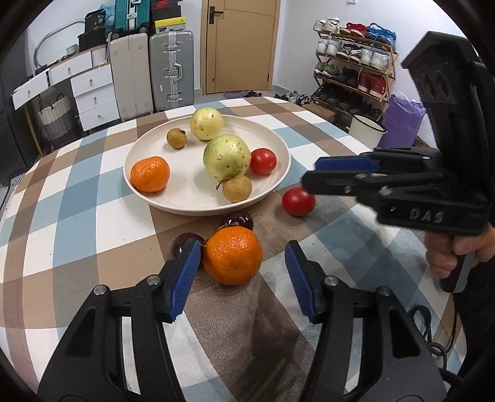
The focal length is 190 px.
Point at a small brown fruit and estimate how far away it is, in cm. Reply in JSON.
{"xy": [176, 137], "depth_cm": 30.4}
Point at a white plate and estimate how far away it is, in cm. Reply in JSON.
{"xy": [189, 193], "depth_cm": 25.0}
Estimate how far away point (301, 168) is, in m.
0.31
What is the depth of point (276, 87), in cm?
271.6
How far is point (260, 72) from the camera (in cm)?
247.6
